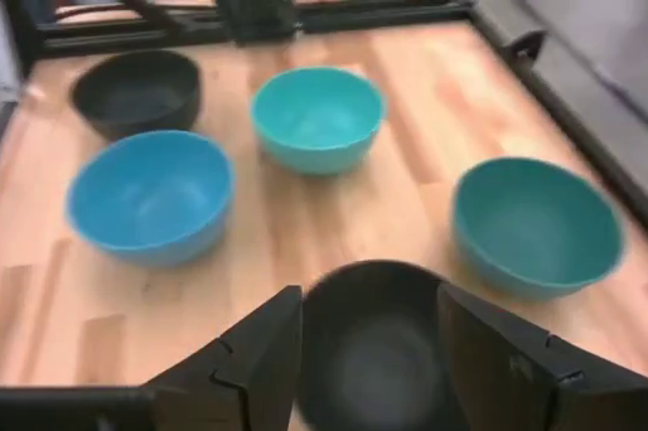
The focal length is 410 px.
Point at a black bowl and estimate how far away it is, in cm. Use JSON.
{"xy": [136, 95], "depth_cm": 52.2}
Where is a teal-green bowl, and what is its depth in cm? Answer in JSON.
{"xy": [537, 231], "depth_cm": 41.5}
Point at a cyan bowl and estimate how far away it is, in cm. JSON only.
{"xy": [150, 193], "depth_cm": 43.9}
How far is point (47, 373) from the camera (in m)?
0.340
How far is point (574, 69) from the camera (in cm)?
229.0
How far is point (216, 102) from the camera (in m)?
0.572
